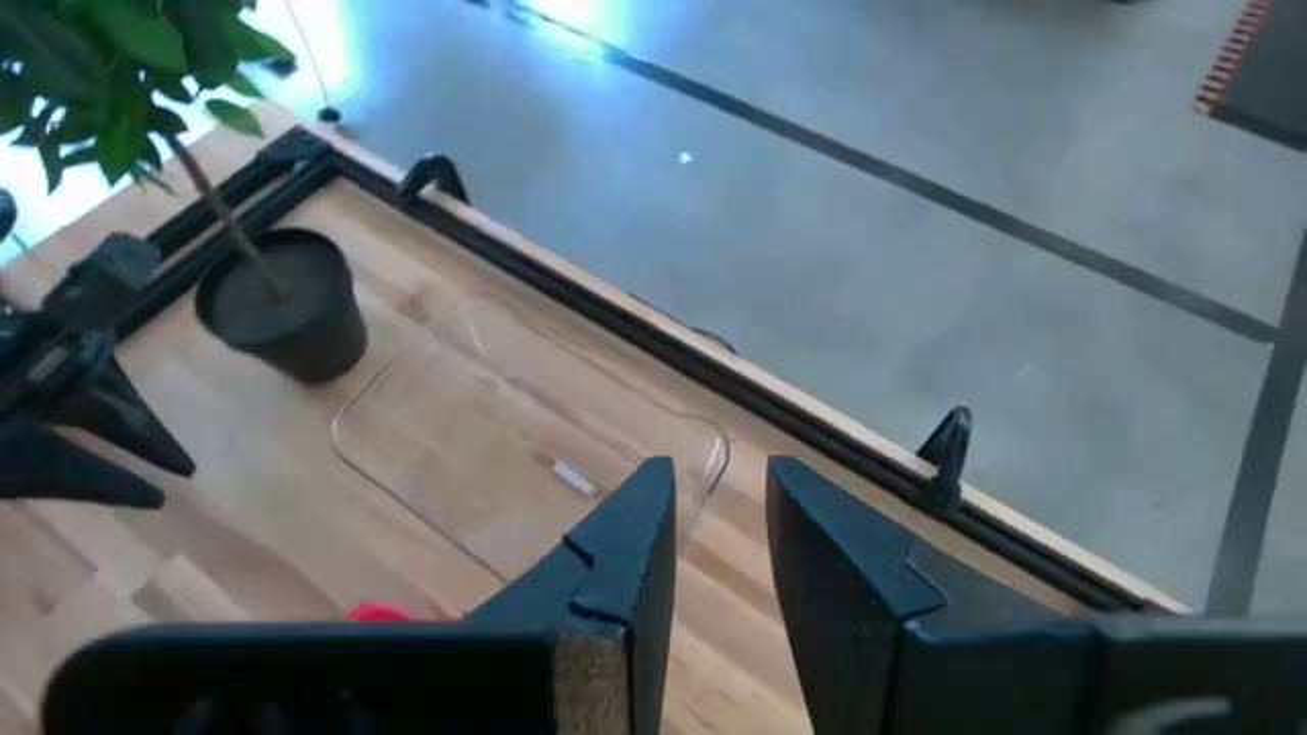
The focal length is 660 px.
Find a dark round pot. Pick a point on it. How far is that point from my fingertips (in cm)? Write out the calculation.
Where the fingertips would meet: at (728, 482), depth ≈ 10.9 cm
Dark round pot: at (286, 307), depth ≈ 54.8 cm
Ahead = object depth - fingertip depth = 54.8 - 10.9 = 43.9 cm
Right of the fingertips ≈ -32.6 cm
Down from the fingertips ≈ -7.1 cm
Straight-line distance = sqrt(ahead^2 + right^2 + down^2) = sqrt(43.9^2 + (-32.6)^2 + (-7.1)^2) = 55.1 cm
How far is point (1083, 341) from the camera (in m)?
1.649
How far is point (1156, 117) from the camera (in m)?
2.090
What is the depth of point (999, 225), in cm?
185.6
